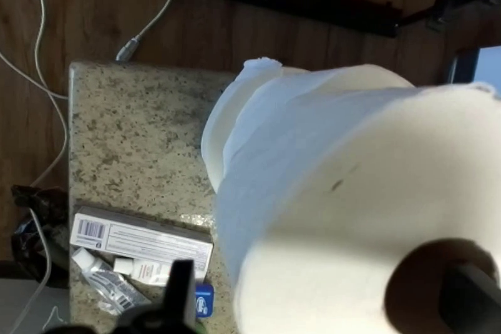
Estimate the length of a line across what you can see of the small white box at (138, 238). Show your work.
Real size ≈ 14.2 cm
Edge pixels: (73, 221), (209, 258)
Apparent size = √((209 - 73)² + (258 - 221)²) = 141 px
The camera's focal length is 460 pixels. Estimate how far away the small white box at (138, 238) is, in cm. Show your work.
Depth = focal length × real size / apparent size = 460 × 14.2 / 141 = 46.3 cm
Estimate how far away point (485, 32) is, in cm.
131.4
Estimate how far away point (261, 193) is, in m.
0.16
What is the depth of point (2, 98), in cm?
122.5
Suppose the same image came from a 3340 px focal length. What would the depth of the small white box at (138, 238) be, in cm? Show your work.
Depth = focal length × real size / apparent size = 3340 × 14.2 / 141 = 336.4 cm
